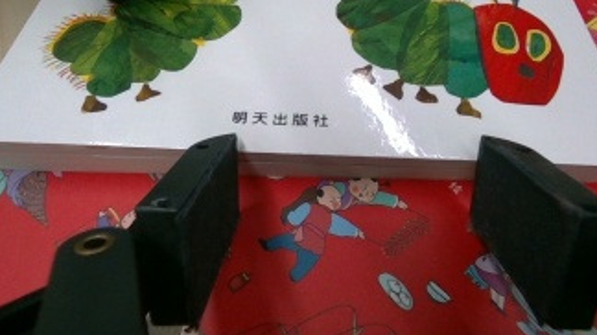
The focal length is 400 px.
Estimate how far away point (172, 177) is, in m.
0.07
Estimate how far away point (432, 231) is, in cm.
10.4
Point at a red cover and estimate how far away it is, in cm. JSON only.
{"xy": [404, 289], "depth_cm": 9.6}
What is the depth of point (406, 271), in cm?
9.8
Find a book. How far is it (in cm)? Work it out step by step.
Pixel: (317, 32)
Edges: (14, 40), (593, 47)
Size in the image = sqrt((593 - 14)^2 + (47 - 40)^2) = 579 px
Actual size: about 15.9 cm
Distance = focal length * actual size / size in the image = 400 * 15.9 / 579 = 11.0 cm
